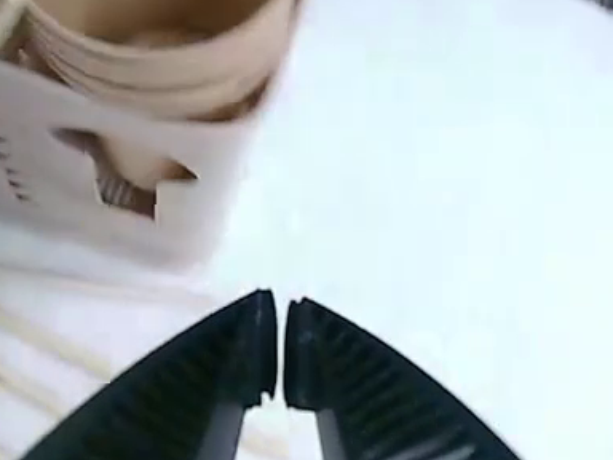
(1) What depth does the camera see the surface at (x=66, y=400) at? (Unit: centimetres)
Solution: 31.3 centimetres.
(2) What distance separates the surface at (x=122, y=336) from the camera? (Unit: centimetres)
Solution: 32.6 centimetres.
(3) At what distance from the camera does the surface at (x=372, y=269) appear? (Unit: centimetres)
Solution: 36.3 centimetres.
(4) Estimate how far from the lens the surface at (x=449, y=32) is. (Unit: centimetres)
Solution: 41.9 centimetres.
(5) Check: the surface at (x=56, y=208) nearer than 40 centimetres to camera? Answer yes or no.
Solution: Yes.
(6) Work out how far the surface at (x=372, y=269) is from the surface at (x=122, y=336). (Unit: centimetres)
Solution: 12.4 centimetres.
